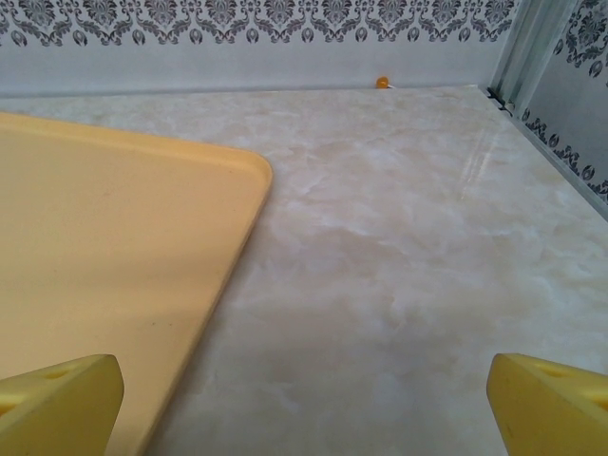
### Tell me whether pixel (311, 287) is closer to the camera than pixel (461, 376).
no

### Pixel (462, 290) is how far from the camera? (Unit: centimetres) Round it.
22

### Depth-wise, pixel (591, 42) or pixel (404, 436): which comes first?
pixel (404, 436)

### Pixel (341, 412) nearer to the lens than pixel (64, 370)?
no

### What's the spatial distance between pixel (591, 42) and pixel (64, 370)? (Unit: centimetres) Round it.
48

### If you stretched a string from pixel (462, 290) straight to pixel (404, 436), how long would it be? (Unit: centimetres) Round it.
9

